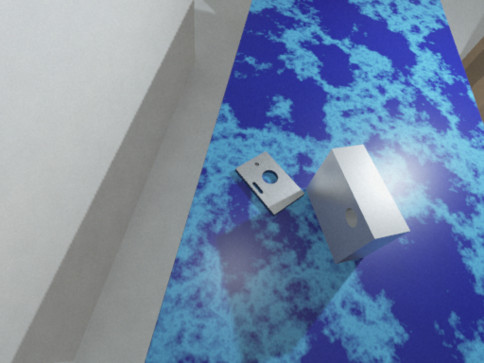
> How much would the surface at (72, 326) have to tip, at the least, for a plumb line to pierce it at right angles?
90°
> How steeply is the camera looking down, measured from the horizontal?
59°
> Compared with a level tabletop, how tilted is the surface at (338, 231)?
90°
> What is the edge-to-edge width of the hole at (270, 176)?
4 centimetres
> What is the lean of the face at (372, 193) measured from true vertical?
90°
